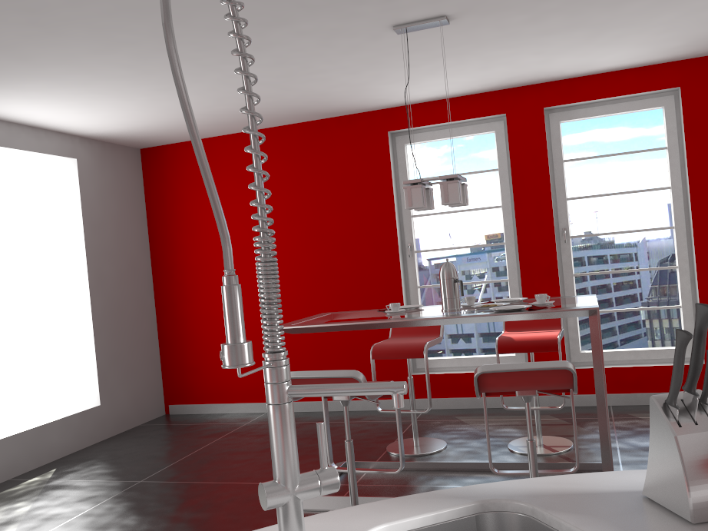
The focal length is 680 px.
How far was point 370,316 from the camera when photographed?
3.86 metres

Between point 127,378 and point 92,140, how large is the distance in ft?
7.03

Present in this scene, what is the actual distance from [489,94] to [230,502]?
12.1ft

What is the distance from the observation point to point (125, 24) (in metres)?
3.41

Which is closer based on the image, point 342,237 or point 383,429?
point 383,429

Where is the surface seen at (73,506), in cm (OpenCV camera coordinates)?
(-169, 146, 413)

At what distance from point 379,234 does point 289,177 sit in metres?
0.99

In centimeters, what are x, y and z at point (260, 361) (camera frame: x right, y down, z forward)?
(-86, 89, 632)

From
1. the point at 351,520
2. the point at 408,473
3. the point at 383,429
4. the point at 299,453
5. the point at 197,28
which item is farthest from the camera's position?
the point at 383,429

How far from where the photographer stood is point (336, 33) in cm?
383

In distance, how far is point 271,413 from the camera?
3.40ft

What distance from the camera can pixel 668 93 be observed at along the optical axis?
5259 millimetres

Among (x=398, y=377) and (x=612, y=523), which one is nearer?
(x=612, y=523)

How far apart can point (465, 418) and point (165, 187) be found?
3.54m

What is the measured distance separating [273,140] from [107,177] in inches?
60.2

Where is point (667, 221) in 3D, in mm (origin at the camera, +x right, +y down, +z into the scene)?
(2448, -341, 5287)

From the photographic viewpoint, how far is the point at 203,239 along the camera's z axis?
6468mm

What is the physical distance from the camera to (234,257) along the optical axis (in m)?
6.37

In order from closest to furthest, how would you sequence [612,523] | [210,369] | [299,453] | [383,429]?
1. [612,523]
2. [299,453]
3. [383,429]
4. [210,369]

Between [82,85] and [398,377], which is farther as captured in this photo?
[398,377]

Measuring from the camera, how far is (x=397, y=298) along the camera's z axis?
5.88 metres

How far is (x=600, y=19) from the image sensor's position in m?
3.99

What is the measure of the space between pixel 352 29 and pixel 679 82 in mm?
2807
